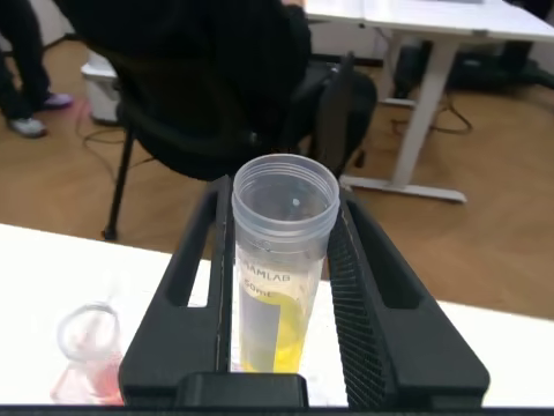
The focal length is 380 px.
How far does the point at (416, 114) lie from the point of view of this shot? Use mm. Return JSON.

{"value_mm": 1432}

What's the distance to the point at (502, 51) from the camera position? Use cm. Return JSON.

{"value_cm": 263.7}

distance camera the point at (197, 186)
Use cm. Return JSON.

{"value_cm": 162.6}

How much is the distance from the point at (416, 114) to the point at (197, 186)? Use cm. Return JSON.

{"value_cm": 91.8}

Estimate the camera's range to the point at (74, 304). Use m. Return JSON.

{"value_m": 0.322}

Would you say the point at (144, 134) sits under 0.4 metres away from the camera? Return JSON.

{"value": false}

